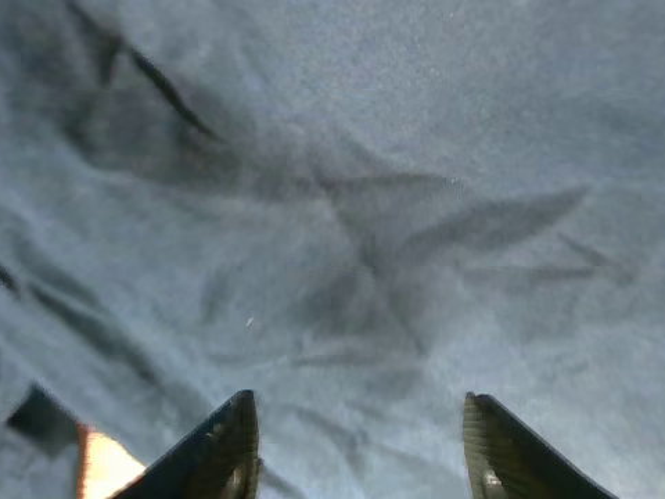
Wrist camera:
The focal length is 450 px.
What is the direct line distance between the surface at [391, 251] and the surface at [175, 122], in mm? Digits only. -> 70
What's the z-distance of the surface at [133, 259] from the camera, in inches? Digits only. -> 5.9
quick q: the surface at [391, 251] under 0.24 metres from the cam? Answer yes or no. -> yes
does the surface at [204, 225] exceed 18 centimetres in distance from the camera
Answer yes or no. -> no
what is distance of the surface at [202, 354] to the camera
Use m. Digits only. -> 0.156
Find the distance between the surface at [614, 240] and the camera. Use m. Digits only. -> 0.110
